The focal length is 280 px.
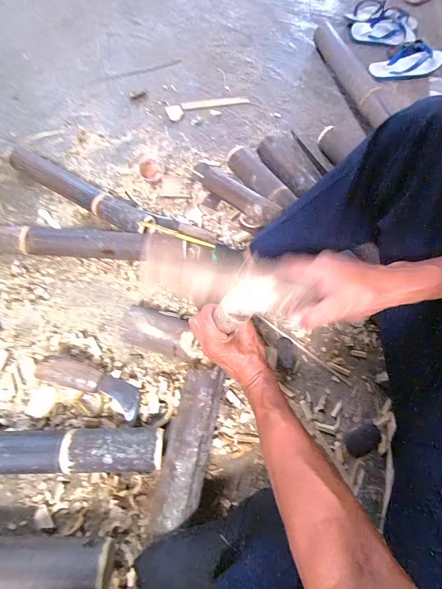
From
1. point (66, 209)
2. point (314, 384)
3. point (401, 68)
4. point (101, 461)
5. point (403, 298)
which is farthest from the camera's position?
point (401, 68)

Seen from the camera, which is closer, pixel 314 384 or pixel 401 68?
pixel 314 384

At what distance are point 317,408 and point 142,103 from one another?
0.991 metres

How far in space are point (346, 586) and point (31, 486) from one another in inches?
19.31

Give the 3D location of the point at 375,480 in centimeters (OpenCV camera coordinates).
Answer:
(28.2, 33.9, 52.1)

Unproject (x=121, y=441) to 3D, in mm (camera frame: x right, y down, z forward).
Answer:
(-162, 238, 454)

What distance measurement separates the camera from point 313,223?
0.468m

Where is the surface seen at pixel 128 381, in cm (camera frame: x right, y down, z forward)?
(-17.6, 16.5, 53.1)

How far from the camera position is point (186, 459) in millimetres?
436

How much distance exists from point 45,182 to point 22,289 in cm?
28.5

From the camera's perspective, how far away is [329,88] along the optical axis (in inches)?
39.30

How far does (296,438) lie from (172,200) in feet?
2.064

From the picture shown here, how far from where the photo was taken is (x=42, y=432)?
46.4 centimetres

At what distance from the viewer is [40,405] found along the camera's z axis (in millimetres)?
514

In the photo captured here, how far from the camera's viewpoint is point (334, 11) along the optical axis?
120.8 cm

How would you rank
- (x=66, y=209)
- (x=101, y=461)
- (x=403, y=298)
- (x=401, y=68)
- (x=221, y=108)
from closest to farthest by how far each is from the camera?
(x=403, y=298) < (x=101, y=461) < (x=66, y=209) < (x=221, y=108) < (x=401, y=68)

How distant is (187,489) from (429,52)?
152.1 cm

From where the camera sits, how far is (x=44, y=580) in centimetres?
37.3

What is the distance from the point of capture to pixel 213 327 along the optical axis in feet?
1.267

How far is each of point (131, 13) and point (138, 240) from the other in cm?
100.8

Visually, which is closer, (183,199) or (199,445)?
(199,445)

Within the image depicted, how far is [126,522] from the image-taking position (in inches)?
18.05

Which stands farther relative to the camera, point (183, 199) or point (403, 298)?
point (183, 199)
